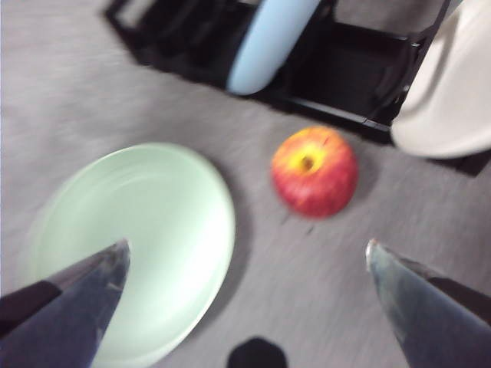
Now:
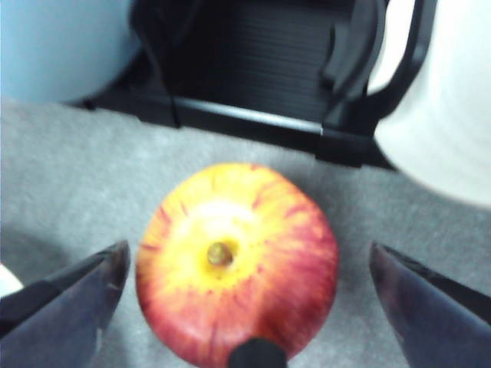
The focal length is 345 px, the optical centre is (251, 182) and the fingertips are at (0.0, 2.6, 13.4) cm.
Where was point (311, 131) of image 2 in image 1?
[359, 121]
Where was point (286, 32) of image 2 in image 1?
[358, 67]
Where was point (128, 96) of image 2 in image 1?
[269, 94]
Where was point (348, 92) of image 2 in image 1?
[383, 102]
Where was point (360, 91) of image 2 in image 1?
[389, 103]
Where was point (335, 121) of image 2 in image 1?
[372, 116]
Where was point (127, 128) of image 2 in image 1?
[263, 111]
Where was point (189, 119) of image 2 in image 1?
[298, 108]
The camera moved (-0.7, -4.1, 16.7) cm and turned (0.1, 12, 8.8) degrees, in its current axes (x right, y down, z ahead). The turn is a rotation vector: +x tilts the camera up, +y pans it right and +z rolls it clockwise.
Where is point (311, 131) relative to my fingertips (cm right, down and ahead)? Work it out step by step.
Same point in image 1: (359, 121)
Lens distortion: small
With the camera's turn undone = (359, 121) rotated by (-0.1, -12, -8.8) degrees = (274, 114)
Parallax in x = 274 − 311 = -37 px
Pixels from centre = 274 − 251 = 23 px
Depth = (focal length × move right − pixels from centre × move ahead) / parallax = (345 × (-0.7) − 23 × 16.7) / (-37) = (-241.5 − 384.1) / (-37) = -625.6 / (-37) = 16.9 cm
Right of the camera = (x − centre x) × depth / focal length = (311 − 251) × 16.9 / 345 = 2.9 cm
Down from the camera = (y − centre y) × depth / focal length = (131 − 182) × 16.9 / 345 = -2.5 cm
Offset = (right, down, depth) − fingertips = (2.9, -2.5, 16.9) − (0.0, 2.6, 13.4) = (2.9, -5.1, 3.5) cm
If I closed now, would that point be between the fingertips? no
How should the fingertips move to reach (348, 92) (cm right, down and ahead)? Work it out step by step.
Same point in image 1: (383, 102)
Lens distortion: small
With the camera's turn undone = (383, 102) rotated by (-0.1, -12, -8.8) degrees = (293, 94)
Parallax in x = 293 − 348 = -55 px
Pixels from centre = 293 − 251 = 42 px
Depth = (focal length × move right − pixels from centre × move ahead) / parallax = (345 × (-0.7) − 42 × 16.7) / (-55) = (-241.5 − 701.4) / (-55) = -942.9 / (-55) = 17.1 cm
Right of the camera = (x − centre x) × depth / focal length = (348 − 251) × 17.1 / 345 = 4.8 cm
Down from the camera = (y − centre y) × depth / focal length = (92 − 182) × 17.1 / 345 = -4.5 cm
Offset = (right, down, depth) − fingertips = (4.8, -4.5, 17.1) − (0.0, 2.6, 13.4) = (4.8, -7.1, 3.7) cm
If I closed now, would that point be between the fingertips? no
